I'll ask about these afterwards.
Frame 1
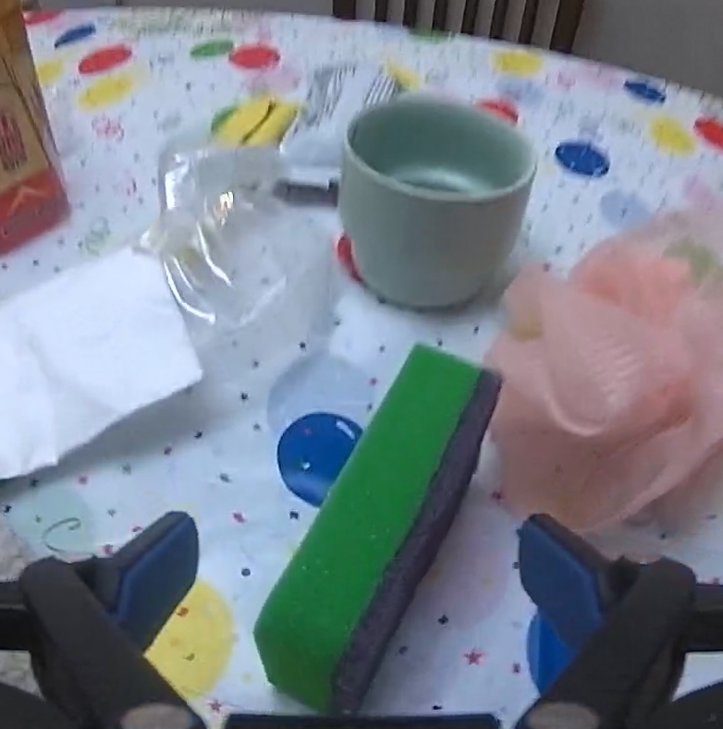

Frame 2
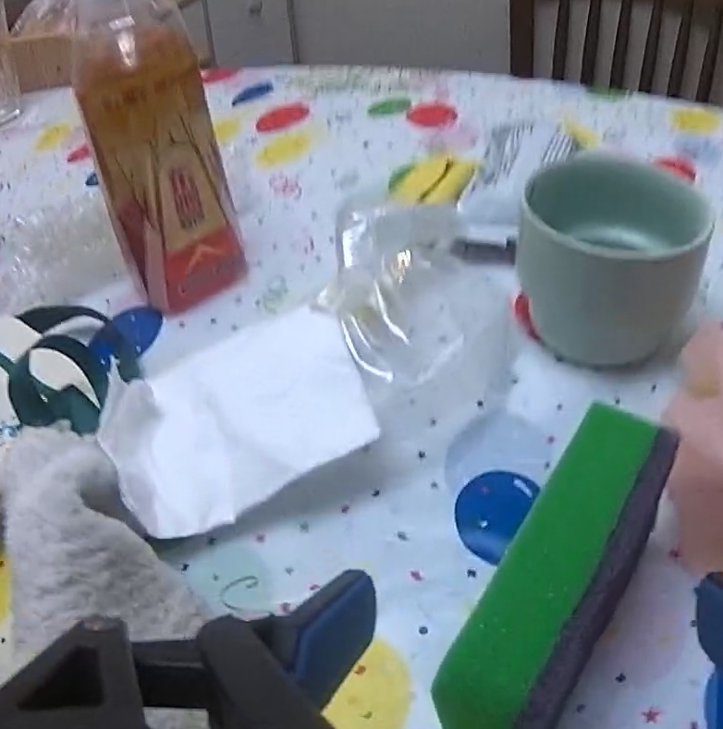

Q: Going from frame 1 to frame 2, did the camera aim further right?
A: no
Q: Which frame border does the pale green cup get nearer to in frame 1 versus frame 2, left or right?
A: left
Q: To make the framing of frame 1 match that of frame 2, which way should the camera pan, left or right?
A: left
